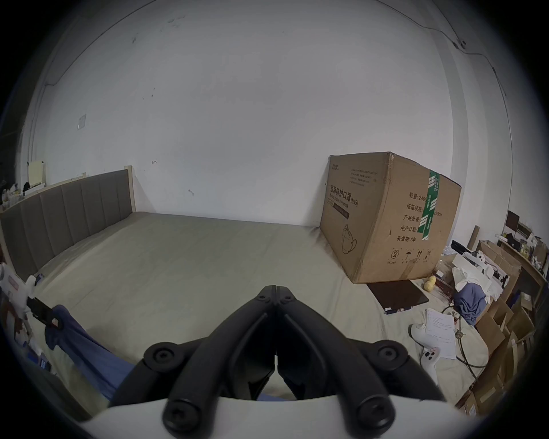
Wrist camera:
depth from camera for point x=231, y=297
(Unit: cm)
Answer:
~45.0 cm
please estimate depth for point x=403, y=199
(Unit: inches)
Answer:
~17.4 in
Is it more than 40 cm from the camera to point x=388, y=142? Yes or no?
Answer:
yes
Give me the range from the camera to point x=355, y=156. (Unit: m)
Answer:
~0.639 m
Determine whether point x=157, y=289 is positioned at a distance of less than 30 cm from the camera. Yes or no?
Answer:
no
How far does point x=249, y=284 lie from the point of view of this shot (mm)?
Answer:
~516 mm
